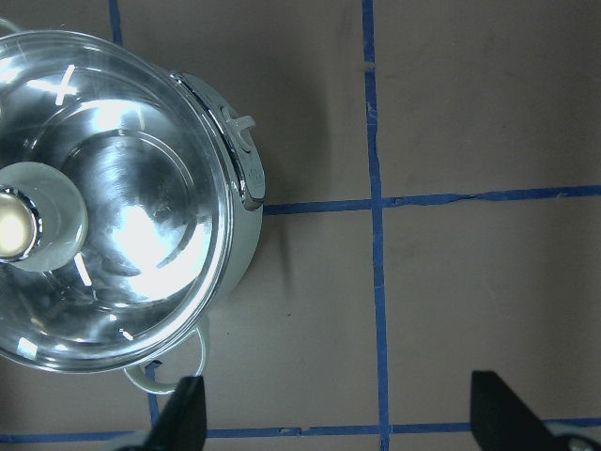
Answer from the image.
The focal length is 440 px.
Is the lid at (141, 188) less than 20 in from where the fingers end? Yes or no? yes
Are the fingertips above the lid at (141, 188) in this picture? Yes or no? no
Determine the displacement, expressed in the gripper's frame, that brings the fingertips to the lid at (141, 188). 6.0 in to the left, 2.6 in up, 8.8 in forward
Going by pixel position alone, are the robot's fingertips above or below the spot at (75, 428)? above
